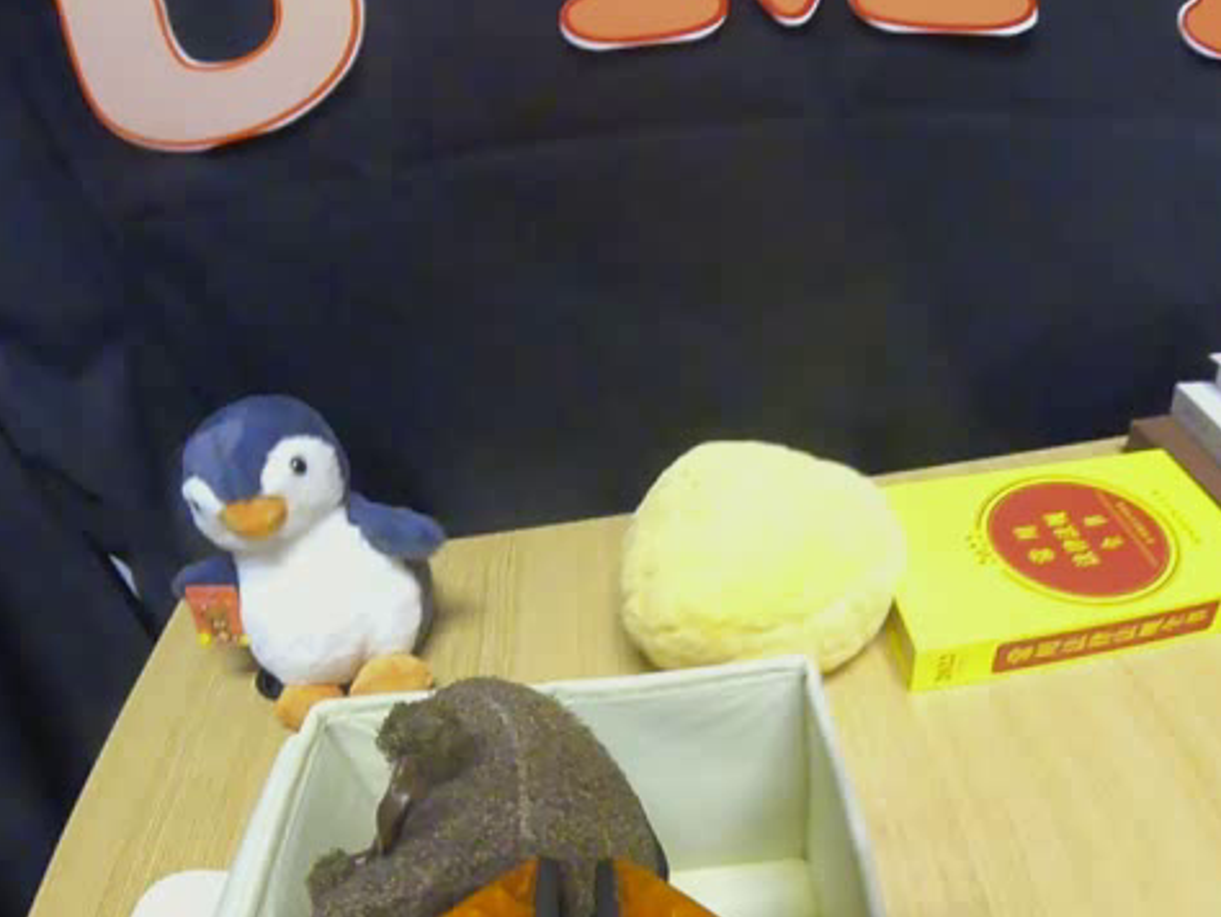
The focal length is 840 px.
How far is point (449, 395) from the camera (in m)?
0.704
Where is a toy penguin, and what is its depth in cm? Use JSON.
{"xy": [333, 549], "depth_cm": 48.0}
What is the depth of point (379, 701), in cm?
30.6
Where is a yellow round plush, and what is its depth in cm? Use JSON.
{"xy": [768, 549], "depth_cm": 41.5}
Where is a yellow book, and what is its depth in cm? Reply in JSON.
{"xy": [1078, 557], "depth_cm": 45.9}
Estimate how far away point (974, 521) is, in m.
0.507
